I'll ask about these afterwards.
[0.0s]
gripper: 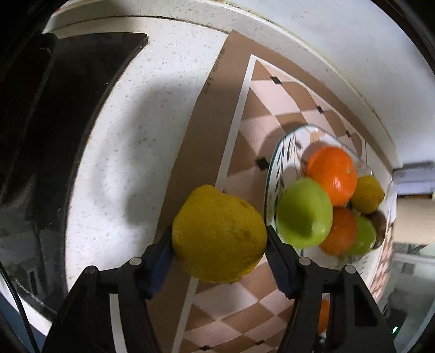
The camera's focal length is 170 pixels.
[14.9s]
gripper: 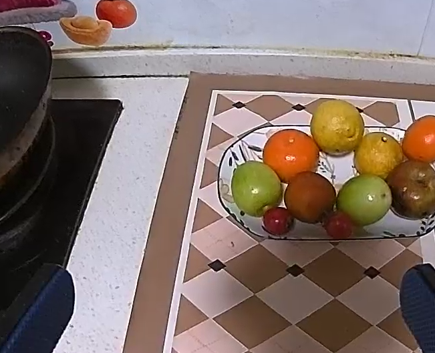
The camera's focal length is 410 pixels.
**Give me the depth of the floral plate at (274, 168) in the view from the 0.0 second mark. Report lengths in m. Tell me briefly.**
I'd say 0.138 meters.

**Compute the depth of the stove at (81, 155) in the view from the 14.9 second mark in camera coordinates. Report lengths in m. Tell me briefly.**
0.538 meters.

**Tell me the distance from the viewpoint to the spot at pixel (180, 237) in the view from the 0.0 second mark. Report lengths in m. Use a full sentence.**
The spot at pixel (180, 237) in the view from the 0.0 second mark sits about 0.095 meters away.

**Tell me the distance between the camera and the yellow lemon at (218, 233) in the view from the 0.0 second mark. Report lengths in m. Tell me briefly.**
Looks like 0.090 meters.

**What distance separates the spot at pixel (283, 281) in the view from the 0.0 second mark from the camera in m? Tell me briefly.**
The depth is 0.071 meters.

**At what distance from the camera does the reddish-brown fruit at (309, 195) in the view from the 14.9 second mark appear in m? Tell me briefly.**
Depth: 0.411 meters.

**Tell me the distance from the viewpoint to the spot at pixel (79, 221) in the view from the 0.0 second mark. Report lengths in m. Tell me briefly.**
I'd say 0.111 meters.

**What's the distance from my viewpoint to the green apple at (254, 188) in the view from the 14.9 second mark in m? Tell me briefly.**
Looks like 0.426 meters.

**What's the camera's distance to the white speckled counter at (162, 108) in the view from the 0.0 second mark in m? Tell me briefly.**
Estimated at 0.138 meters.

